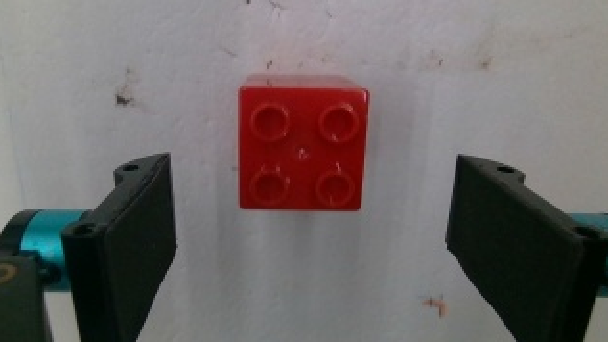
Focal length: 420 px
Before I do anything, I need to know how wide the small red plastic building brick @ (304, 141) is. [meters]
It measures about 0.033 m.
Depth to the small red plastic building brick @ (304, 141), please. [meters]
Depth: 0.109 m.
